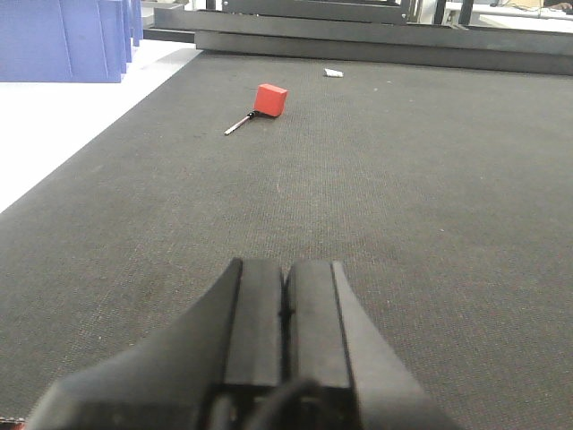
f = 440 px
<question>how far away is the small red block near 270,99 from the camera in this shot
Give it in mm.</question>
<answer>632 millimeters from the camera.</answer>
<question>distance the small red block near 270,99 and the belt near 430,179
Give it in mm.</question>
<answer>roughly 263 millimeters</answer>
<question>distance camera the belt near 430,179
Give it in mm.</question>
<answer>Depth: 473 millimeters.</answer>
<question>depth of pixel 141,146
Give it in mm.</question>
<answer>Pixel 141,146 sits about 525 millimeters away.</answer>
<question>please estimate depth for pixel 102,249
Give it in mm.</question>
<answer>I'd say 335 millimeters.</answer>
